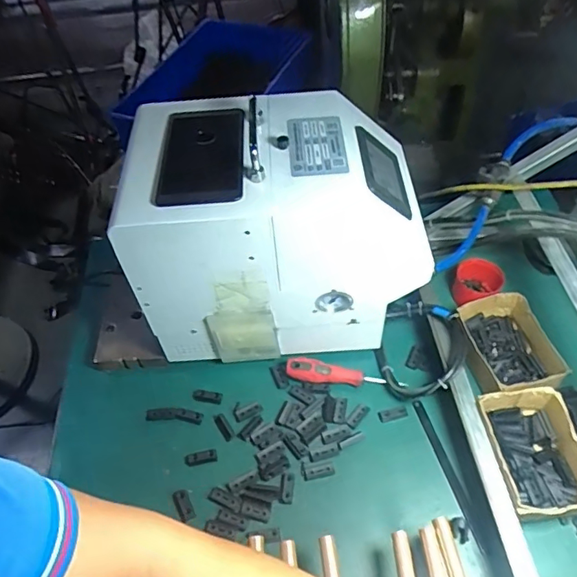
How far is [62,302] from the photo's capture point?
2020 mm

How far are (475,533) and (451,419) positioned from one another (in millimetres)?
128

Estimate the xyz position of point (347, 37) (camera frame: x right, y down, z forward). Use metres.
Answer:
(0.096, -0.406, 0.826)

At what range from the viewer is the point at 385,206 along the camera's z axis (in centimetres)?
56.8

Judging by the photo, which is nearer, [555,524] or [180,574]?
[180,574]

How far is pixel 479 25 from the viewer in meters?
0.937

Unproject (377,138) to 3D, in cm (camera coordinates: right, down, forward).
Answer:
(11.3, -19.1, 64.8)

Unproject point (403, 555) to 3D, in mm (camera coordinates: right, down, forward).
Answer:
(115, 267, 508)

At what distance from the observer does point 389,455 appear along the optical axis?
0.646m

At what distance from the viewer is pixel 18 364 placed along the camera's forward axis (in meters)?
1.858

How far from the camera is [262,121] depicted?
61.5cm

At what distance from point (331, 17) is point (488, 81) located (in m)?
0.774

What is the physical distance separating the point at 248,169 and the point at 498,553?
1.600ft

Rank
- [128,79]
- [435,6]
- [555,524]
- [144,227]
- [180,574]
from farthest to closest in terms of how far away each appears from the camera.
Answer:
1. [128,79]
2. [435,6]
3. [555,524]
4. [144,227]
5. [180,574]

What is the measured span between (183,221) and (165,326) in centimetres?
19.3

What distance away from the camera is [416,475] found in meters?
0.626

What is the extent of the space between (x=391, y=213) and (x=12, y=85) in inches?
85.98

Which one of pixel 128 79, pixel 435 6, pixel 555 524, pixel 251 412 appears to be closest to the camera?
pixel 555 524

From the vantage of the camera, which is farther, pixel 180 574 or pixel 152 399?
pixel 152 399

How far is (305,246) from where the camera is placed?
55.5 centimetres

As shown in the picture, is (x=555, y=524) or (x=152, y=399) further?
(x=152, y=399)

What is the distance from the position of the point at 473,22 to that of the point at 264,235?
2.279ft

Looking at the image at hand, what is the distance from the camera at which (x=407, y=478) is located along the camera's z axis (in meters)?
0.625
